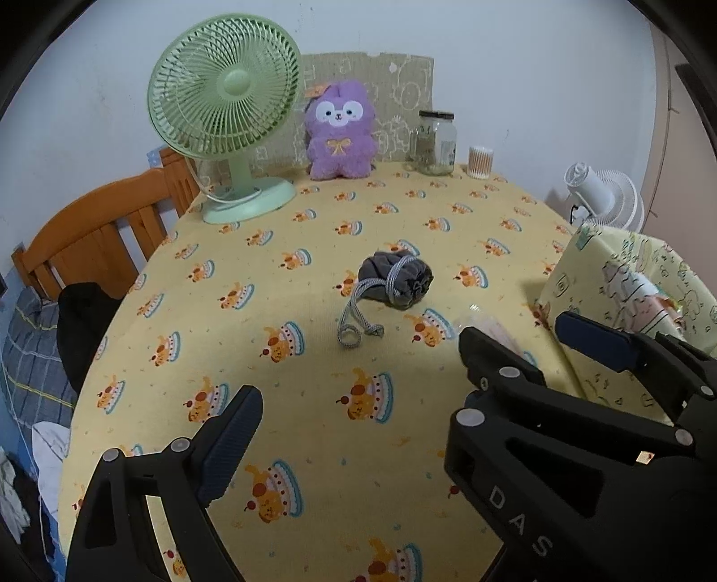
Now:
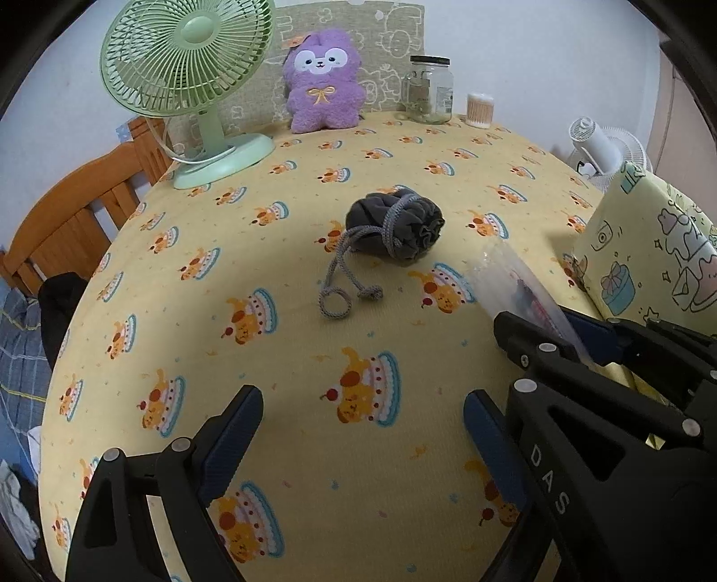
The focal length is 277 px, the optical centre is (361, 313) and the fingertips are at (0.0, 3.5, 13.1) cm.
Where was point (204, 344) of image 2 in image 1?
[245, 360]
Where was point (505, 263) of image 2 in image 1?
[481, 309]
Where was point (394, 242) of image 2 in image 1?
[394, 293]
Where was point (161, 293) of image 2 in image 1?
[203, 317]
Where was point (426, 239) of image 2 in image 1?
[418, 291]
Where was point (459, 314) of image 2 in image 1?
[440, 348]
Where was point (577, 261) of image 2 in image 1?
[543, 305]
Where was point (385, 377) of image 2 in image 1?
[383, 389]
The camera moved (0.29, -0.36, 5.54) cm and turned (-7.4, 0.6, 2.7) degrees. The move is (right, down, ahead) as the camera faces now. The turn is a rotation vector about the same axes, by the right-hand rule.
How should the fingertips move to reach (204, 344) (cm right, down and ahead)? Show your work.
Same point in image 1: (245, 360)
Lens distortion: too large to triangulate
Depth by eye ≈ 14.4 cm
Right of the camera ≈ -9.3 cm
Down from the camera ≈ 1.9 cm
From the fingertips = (right, down, depth) - fingertips = (-9.3, 1.9, 14.4) - (0.0, 3.5, 13.1) = (-9.3, -1.6, 1.3) cm
Would closing now pinch that exact spot? no
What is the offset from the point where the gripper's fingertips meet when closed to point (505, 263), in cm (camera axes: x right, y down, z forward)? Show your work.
Same point in image 1: (481, 309)
Lens distortion: too large to triangulate
Depth by eye ≈ 13.3 cm
Right of the camera ≈ 7.8 cm
Down from the camera ≈ -2.7 cm
From the fingertips = (right, down, depth) - fingertips = (7.8, -2.7, 13.3) - (0.0, 3.5, 13.1) = (7.8, -6.2, 0.2) cm
Would closing now pinch that exact spot? no
